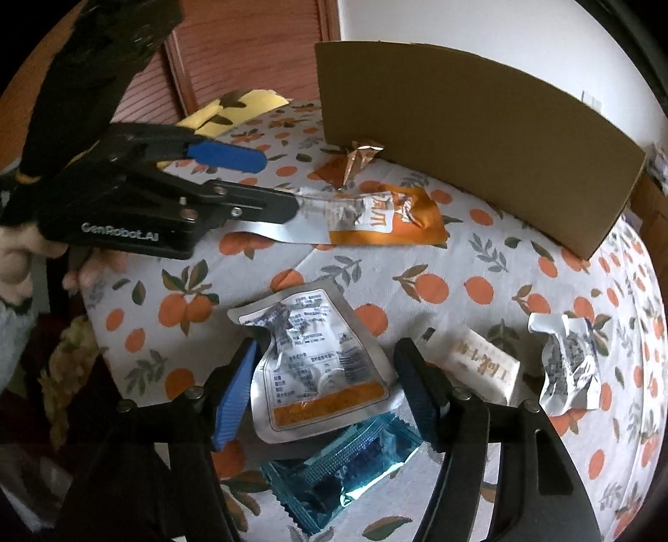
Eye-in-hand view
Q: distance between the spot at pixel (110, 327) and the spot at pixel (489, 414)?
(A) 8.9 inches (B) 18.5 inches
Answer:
(A)
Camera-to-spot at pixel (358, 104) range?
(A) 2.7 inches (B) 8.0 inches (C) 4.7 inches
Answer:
(B)
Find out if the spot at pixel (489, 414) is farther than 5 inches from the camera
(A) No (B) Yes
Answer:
(A)
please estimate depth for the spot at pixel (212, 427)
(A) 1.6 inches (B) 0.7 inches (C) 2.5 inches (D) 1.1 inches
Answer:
(C)
